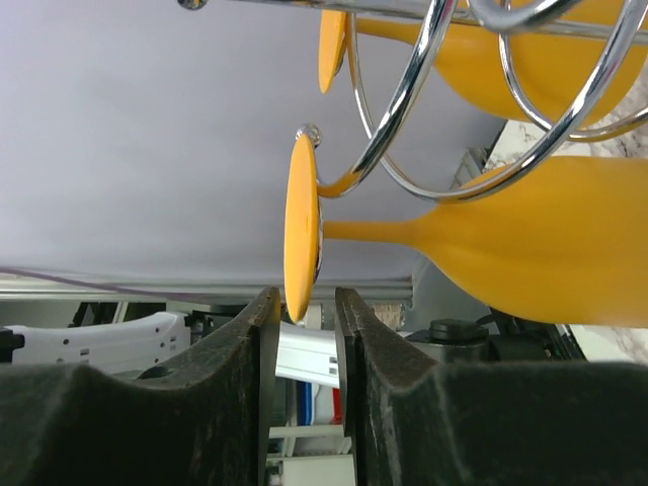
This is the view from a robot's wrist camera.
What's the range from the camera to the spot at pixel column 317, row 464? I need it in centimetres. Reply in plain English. The estimated depth of the spot at pixel column 317, row 464 from the camera is 212.1 centimetres.
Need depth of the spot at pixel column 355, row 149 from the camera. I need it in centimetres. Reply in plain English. In this image, the depth of the spot at pixel column 355, row 149 is roughly 52.6 centimetres.
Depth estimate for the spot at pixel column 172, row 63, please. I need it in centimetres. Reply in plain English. The range from the camera to the spot at pixel column 172, row 63 is 42.0 centimetres.
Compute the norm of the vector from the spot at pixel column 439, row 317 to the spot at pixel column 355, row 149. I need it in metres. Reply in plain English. The actual distance between the spot at pixel column 439, row 317 and the spot at pixel column 355, row 149 is close to 0.293 metres.
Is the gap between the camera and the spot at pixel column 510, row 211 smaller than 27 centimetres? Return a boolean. True
